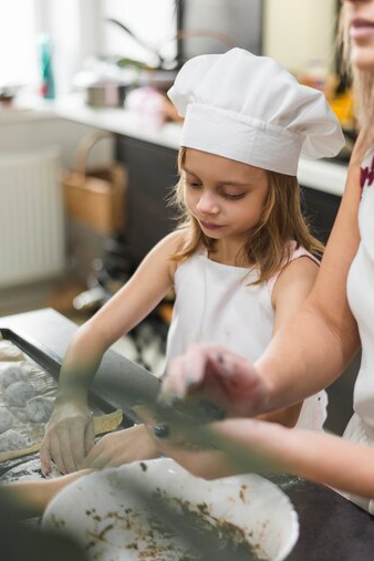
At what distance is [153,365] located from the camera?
10.8ft

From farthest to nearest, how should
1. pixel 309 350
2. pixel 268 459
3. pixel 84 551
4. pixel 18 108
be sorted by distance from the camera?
pixel 18 108, pixel 309 350, pixel 268 459, pixel 84 551

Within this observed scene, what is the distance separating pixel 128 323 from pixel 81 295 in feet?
7.77

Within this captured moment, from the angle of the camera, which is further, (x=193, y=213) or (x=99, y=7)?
(x=99, y=7)

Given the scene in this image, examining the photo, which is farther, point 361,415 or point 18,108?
point 18,108

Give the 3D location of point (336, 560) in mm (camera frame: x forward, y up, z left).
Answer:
(928, -305, -163)

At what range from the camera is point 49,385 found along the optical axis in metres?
1.07

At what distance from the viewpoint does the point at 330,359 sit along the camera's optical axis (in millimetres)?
1117

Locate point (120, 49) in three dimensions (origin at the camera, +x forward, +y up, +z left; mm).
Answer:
(4333, 1162, 336)

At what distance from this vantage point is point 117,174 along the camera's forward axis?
3.75 metres

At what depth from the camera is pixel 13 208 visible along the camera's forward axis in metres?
4.09

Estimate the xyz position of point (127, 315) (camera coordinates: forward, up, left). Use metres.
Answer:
(1.42, -0.06, 0.10)

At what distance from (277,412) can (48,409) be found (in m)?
0.36

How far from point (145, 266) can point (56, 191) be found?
278 centimetres

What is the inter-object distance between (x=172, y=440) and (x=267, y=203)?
606 millimetres

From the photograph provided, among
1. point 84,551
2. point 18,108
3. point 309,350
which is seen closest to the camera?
point 84,551

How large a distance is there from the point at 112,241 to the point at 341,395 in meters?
1.59

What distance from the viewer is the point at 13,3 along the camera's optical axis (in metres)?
4.42

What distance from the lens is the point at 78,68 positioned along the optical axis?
14.6 feet

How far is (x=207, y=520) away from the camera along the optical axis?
885 millimetres

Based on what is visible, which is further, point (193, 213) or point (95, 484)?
point (193, 213)

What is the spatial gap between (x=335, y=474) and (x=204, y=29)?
3.21 metres

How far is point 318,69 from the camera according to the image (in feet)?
10.7
